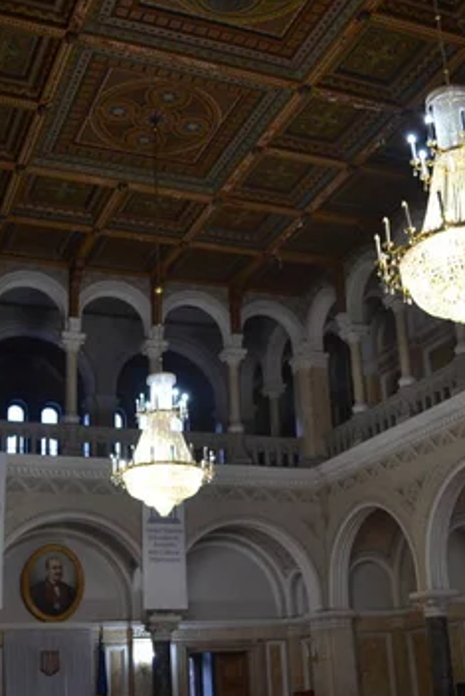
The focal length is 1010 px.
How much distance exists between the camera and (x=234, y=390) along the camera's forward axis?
70.4ft

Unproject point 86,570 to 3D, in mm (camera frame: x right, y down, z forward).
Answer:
(-3008, 4577, 20750)

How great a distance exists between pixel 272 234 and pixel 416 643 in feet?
29.5

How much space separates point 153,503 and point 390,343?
9521 millimetres

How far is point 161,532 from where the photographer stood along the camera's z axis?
19.3 m

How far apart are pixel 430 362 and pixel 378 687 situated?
6811mm

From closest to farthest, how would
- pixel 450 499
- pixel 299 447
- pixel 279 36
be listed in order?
pixel 279 36 < pixel 450 499 < pixel 299 447

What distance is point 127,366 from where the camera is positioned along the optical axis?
23.7 metres

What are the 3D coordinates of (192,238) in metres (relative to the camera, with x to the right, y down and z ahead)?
(-0.77, -2.13, 19.75)

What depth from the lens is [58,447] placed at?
19534mm

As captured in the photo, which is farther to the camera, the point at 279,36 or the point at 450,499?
the point at 450,499

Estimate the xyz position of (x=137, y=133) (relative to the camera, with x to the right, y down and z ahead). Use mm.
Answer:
(-1529, -3459, 16460)

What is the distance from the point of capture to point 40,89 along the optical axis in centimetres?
1488

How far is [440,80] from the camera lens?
50.3ft

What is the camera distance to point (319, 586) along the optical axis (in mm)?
20490

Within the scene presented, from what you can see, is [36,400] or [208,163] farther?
[36,400]

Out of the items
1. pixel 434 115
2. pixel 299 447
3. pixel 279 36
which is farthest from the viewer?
pixel 299 447

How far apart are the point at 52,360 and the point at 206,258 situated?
4.66 metres

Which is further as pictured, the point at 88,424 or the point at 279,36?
the point at 88,424

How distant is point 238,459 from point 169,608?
344 centimetres

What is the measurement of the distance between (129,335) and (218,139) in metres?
7.70

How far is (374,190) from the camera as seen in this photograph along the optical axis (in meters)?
18.7

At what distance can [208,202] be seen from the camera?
18.4m
